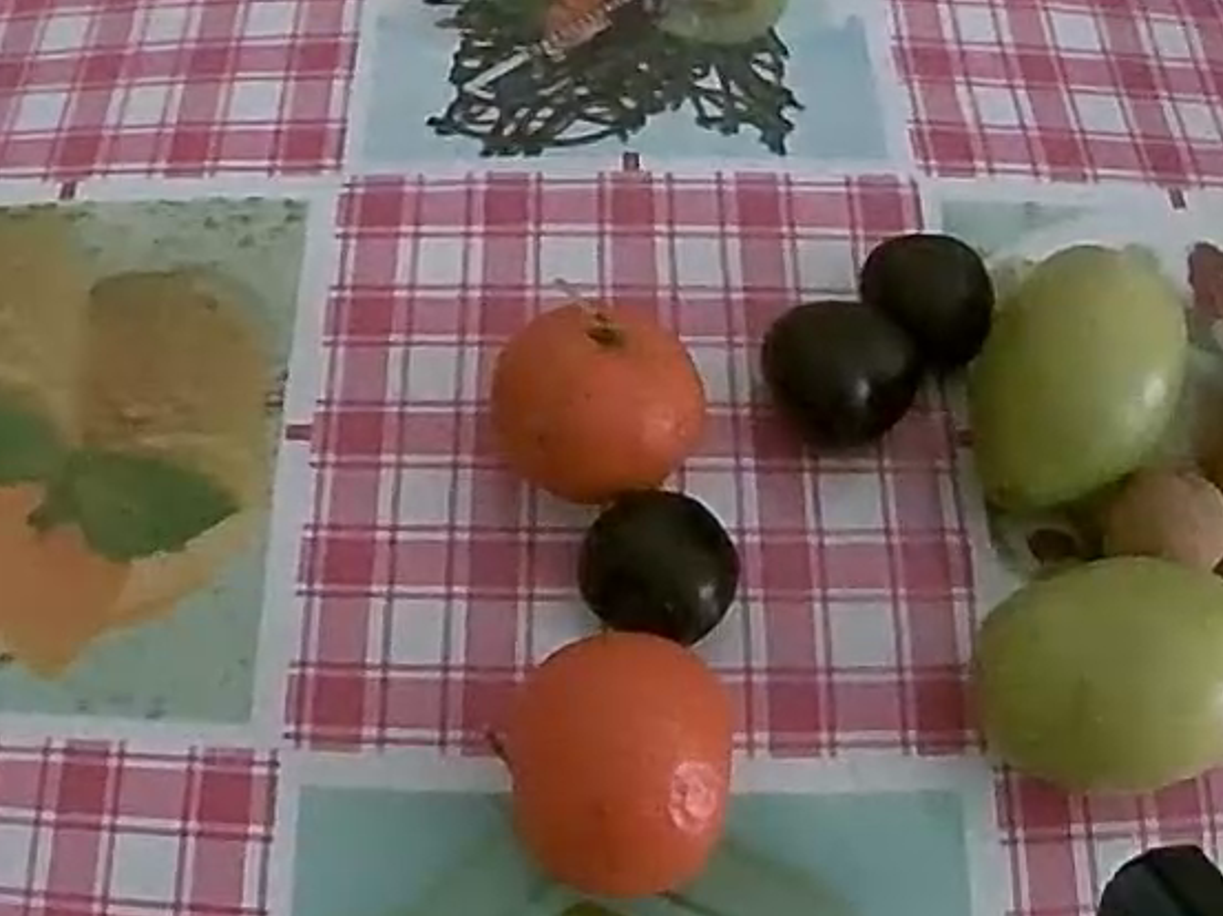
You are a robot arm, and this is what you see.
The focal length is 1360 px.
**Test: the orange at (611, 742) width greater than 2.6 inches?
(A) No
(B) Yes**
(A) No

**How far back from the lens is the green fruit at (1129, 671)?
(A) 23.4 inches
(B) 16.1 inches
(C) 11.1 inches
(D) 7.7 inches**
(D) 7.7 inches

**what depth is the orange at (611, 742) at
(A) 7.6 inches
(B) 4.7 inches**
(A) 7.6 inches

